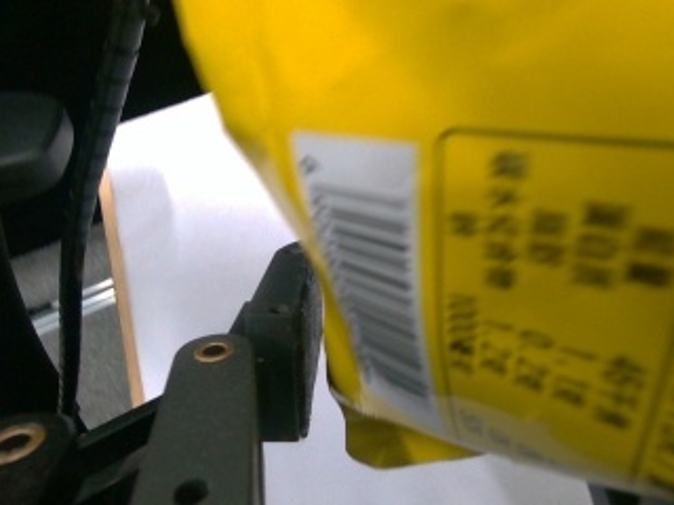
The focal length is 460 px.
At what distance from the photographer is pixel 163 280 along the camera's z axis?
234mm

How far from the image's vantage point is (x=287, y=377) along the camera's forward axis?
8.4 centimetres

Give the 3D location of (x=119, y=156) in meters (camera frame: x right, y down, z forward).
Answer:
(-0.148, -0.066, 0.321)

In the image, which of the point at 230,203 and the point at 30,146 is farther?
the point at 230,203

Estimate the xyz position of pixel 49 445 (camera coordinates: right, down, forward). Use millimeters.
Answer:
(-38, 26, 63)

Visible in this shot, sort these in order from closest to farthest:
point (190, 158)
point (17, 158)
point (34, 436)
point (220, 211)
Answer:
point (34, 436) → point (17, 158) → point (220, 211) → point (190, 158)

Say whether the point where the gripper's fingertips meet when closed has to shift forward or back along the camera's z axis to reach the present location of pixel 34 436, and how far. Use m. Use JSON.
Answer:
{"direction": "back", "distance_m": 0.047}

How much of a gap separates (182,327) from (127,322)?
0.028m

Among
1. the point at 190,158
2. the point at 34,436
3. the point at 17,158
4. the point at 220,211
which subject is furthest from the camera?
the point at 190,158

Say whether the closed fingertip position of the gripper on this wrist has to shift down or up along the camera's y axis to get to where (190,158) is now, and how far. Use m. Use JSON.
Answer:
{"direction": "up", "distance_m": 0.068}

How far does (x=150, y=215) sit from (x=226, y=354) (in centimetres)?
21.6

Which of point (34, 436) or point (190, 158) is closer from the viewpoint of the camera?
point (34, 436)

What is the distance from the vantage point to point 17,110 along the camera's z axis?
0.245 metres

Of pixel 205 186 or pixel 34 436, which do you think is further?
pixel 205 186

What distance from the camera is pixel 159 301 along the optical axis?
225mm

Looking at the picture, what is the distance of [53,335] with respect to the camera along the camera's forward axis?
1.106 m

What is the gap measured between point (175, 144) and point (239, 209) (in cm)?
9.6

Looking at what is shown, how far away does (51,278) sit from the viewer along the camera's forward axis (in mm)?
1225

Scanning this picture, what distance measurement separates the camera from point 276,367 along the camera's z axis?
84 mm

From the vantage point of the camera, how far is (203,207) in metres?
0.268

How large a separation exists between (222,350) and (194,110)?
1.010 feet

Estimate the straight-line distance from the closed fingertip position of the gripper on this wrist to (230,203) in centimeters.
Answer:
17.6

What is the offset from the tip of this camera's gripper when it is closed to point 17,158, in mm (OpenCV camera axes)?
(-158, -48, 101)

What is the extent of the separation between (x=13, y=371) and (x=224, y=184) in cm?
16.9

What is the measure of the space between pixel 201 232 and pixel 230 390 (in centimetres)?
19.5

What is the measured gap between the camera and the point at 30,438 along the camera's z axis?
0.214 ft

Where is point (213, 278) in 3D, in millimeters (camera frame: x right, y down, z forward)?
(-60, 13, 230)
